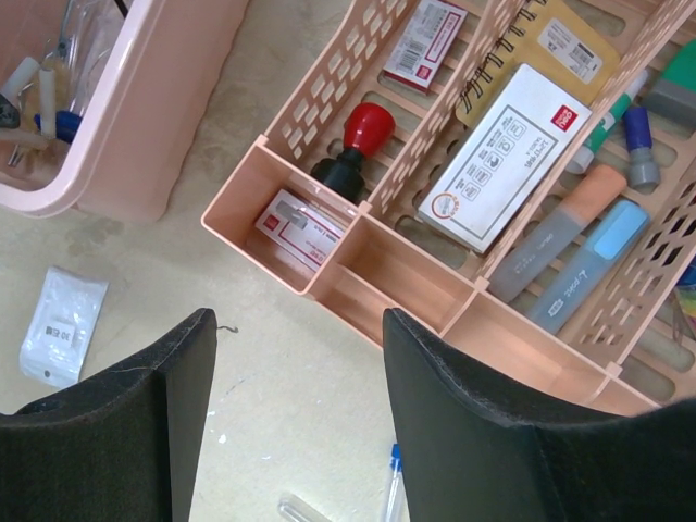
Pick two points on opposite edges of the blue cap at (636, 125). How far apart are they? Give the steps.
Actual size ≈ 2.9 cm
Edge pixels: (633, 107), (640, 147)
Apparent size = √((640 − 633)² + (147 − 107)²) = 41 px
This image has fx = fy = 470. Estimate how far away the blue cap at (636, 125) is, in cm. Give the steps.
Depth = focal length × actual size / apparent size = 470 × 2.9 / 41 = 33.2 cm
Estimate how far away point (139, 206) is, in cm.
34.7
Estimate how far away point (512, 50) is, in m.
0.32
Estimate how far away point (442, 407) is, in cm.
8.6
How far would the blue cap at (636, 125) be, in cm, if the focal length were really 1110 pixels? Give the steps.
Depth = focal length × actual size / apparent size = 1110 × 2.9 / 41 = 78.5 cm
